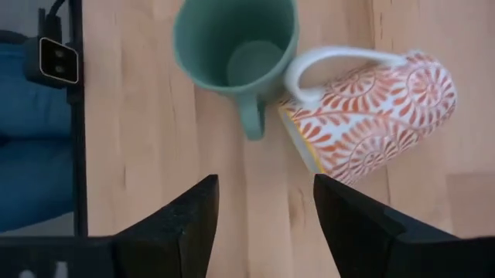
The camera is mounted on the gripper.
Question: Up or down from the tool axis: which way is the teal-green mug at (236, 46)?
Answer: up

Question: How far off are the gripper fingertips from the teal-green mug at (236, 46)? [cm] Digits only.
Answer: 18.1

